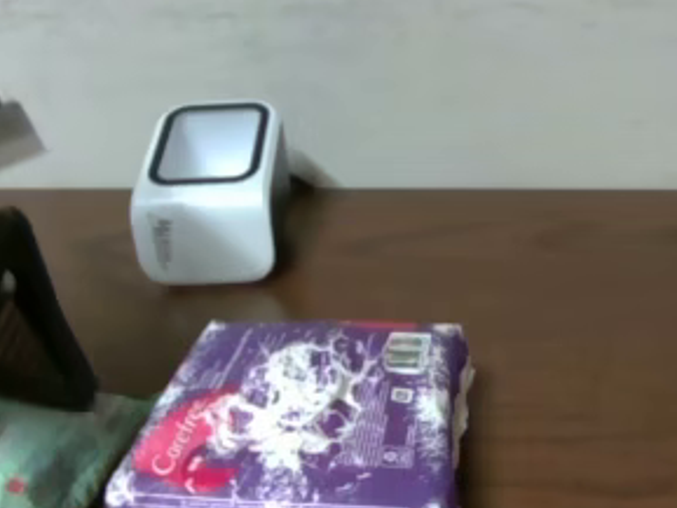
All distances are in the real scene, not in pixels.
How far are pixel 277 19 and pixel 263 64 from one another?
3.5 cm

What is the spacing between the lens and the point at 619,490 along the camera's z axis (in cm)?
30.6

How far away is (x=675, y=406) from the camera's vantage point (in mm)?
347

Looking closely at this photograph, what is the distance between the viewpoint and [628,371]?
376 mm

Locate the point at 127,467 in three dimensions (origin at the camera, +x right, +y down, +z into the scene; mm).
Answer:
(-73, 75, 277)

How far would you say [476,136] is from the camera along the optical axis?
58.0 centimetres

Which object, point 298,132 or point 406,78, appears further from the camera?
point 298,132

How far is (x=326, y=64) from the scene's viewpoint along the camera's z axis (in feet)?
1.908

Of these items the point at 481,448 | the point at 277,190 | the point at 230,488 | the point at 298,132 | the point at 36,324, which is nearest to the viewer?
the point at 230,488

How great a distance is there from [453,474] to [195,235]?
0.899ft

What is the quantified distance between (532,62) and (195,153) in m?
0.244

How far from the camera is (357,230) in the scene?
1.837 ft

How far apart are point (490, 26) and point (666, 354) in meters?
0.274

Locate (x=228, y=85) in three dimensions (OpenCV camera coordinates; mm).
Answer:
(-80, -127, 609)

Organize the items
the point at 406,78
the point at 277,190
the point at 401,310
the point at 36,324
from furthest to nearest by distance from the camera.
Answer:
the point at 406,78 > the point at 277,190 > the point at 401,310 > the point at 36,324

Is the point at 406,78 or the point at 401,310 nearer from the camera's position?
the point at 401,310

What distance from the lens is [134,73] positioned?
0.623 metres

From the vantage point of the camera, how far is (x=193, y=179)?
494 millimetres

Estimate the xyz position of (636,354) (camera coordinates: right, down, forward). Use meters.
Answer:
(0.160, 0.054, 0.388)

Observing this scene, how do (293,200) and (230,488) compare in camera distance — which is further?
(293,200)

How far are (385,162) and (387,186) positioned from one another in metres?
0.020

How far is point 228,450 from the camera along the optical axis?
0.904 feet

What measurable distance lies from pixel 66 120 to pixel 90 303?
21.0 centimetres
